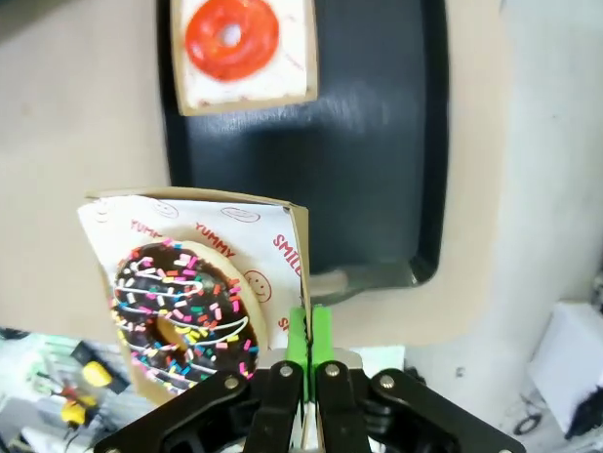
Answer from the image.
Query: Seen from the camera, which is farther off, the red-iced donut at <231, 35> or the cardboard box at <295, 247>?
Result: the red-iced donut
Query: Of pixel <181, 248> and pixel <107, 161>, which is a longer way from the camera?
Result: pixel <107, 161>
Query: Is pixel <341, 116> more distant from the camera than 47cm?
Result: no
